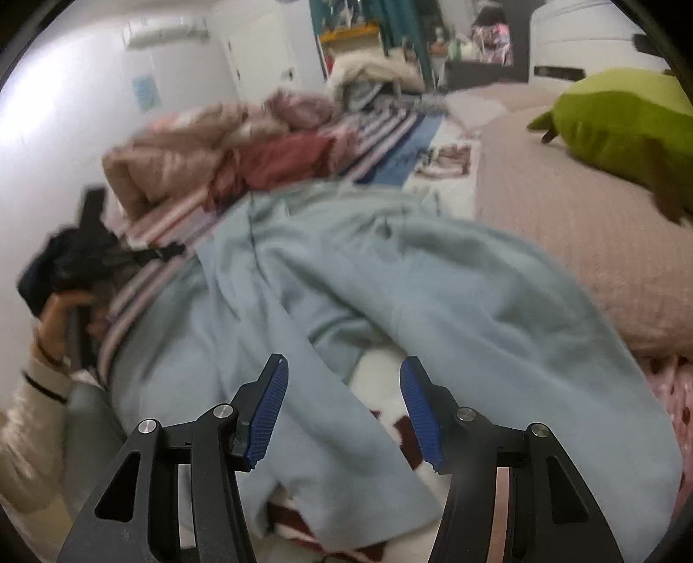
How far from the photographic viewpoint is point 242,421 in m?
0.070

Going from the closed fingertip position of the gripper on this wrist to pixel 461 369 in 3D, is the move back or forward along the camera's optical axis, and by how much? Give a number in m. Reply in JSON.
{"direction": "forward", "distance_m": 0.021}

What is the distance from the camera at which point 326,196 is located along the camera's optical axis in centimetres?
42.8

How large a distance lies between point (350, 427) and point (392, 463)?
0.037m

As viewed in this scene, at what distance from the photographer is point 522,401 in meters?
0.124

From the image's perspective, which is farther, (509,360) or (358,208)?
(358,208)

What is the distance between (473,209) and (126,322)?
1.773 feet

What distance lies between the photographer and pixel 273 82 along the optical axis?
2479 millimetres

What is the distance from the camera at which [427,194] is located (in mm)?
362

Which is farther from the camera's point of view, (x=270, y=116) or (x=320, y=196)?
(x=270, y=116)

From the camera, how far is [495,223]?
21.4 centimetres

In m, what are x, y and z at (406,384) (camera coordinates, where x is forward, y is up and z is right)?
(0.105, -0.038, 0.028)

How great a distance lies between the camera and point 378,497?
4.90 inches

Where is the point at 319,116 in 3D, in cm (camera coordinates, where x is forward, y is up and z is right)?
(97.3, 77.4, -9.0)

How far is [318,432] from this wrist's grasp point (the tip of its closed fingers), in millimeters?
67

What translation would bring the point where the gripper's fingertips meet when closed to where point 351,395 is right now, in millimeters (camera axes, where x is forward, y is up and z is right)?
(46, -34, 6)

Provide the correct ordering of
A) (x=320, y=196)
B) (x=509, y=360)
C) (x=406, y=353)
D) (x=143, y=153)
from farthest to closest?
(x=143, y=153), (x=320, y=196), (x=406, y=353), (x=509, y=360)

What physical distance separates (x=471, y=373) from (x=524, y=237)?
0.113 m

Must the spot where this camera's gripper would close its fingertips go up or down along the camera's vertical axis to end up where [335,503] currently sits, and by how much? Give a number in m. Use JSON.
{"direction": "down", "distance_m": 0.091}

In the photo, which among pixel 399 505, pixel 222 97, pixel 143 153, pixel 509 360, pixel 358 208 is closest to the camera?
pixel 399 505

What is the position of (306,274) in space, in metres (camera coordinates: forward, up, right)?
(0.258, 0.019, -0.033)

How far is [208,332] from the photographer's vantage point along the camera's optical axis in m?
0.242

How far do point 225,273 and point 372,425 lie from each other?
238 mm

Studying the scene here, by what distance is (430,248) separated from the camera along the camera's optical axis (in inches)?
8.81

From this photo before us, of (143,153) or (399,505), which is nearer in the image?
(399,505)

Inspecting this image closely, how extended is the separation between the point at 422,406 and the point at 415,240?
182 millimetres

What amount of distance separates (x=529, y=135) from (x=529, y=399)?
1.436ft
